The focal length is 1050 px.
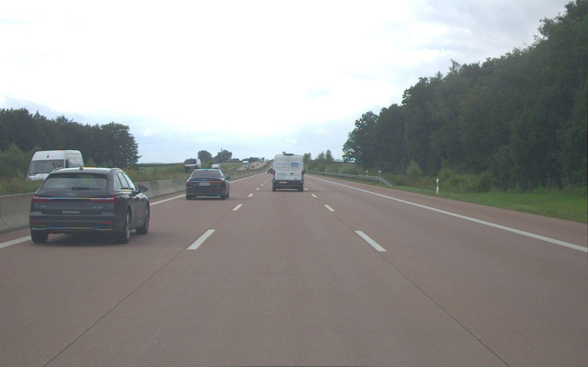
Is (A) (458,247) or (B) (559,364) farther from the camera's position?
(A) (458,247)

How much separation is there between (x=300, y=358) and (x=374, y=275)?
660cm

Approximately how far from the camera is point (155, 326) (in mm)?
10054

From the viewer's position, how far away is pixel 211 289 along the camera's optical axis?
43.0 feet

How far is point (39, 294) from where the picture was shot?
12.3 metres

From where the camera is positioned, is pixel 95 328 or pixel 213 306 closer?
pixel 95 328

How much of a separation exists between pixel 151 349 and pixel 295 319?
2.26 m

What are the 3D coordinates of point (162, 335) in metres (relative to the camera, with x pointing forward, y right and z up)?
(9.58, -1.18, -1.42)

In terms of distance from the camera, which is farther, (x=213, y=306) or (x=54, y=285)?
(x=54, y=285)

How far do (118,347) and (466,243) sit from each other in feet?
44.3

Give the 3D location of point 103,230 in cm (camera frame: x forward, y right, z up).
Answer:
(1728, -310, -83)

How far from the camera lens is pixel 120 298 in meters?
12.2

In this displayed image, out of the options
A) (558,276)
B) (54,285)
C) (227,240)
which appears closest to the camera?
(54,285)

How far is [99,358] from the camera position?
8.42 metres

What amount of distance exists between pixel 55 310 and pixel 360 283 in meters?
4.45

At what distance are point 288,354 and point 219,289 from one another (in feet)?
15.1

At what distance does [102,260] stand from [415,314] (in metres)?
7.31

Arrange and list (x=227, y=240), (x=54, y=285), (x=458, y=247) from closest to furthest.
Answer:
(x=54, y=285) → (x=458, y=247) → (x=227, y=240)

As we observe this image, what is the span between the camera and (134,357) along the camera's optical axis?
8.49 m

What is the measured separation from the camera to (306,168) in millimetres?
65294

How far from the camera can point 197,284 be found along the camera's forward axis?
1366cm

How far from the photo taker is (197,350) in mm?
8721

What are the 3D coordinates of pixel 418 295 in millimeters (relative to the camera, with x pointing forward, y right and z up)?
(12668, 1523, -1395)
